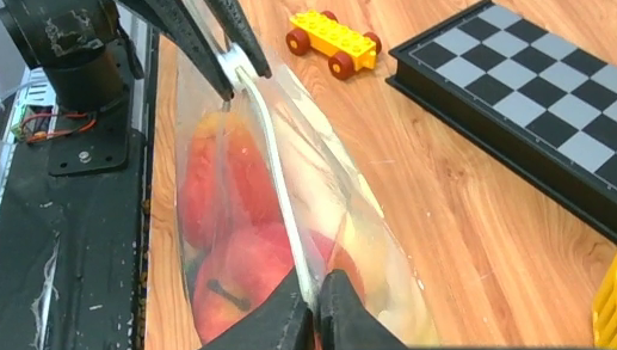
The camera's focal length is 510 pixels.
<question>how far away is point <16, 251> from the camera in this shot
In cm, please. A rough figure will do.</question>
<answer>~43 centimetres</answer>
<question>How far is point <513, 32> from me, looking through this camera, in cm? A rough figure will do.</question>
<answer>~54 centimetres</answer>
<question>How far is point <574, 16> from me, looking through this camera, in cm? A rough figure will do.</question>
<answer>~63 centimetres</answer>
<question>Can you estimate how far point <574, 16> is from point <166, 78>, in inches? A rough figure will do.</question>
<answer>~19 inches</answer>
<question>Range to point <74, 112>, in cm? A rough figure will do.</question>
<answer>~52 centimetres</answer>
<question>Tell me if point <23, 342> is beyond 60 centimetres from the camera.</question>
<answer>no</answer>
